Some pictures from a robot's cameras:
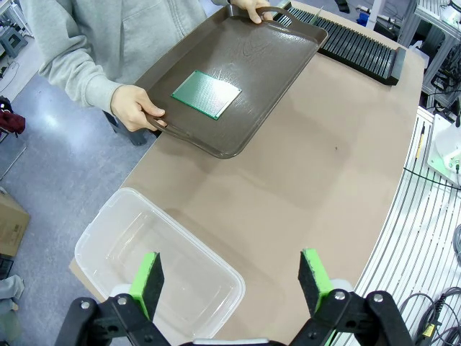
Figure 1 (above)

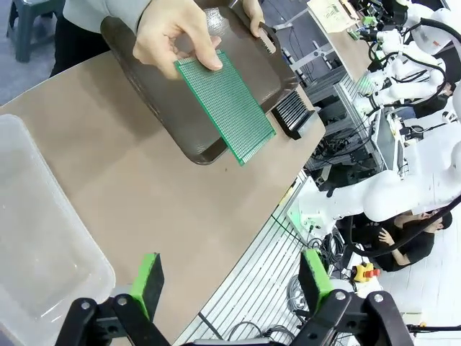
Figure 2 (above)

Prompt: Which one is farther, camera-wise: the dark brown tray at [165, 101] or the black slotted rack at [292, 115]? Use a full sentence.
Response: Checking the dark brown tray at [165, 101] against the black slotted rack at [292, 115], the farther from the camera turns out to be the black slotted rack.

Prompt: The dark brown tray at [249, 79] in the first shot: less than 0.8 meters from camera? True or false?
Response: true

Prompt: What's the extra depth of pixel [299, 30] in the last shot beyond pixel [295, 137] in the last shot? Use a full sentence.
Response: The distance from the camera to pixel [299, 30] in the last shot exceeds that to pixel [295, 137] in the last shot by 2.261 meters.

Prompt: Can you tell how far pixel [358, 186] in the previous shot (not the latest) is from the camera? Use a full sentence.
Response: Relative to the camera, pixel [358, 186] in the previous shot (not the latest) sits at a depth of 0.563 meters.

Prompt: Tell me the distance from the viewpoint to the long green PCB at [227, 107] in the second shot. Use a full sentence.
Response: The camera is separated from the long green PCB at [227, 107] in the second shot by 0.257 meters.

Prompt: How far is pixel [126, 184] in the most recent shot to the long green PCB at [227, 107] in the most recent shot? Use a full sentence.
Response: The Euclidean distance from pixel [126, 184] in the most recent shot to the long green PCB at [227, 107] in the most recent shot measures 0.323 meters.

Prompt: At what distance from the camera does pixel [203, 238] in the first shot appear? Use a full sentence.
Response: Pixel [203, 238] in the first shot appears at a camera distance of 0.553 meters.

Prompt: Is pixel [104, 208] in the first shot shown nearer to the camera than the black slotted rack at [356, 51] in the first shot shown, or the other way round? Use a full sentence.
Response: Of pixel [104, 208] in the first shot shown and the black slotted rack at [356, 51] in the first shot shown, the one nearer the lens is pixel [104, 208] in the first shot shown.

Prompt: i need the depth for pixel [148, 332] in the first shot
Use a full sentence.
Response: Pixel [148, 332] in the first shot has a depth from the camera of 0.080 meters.

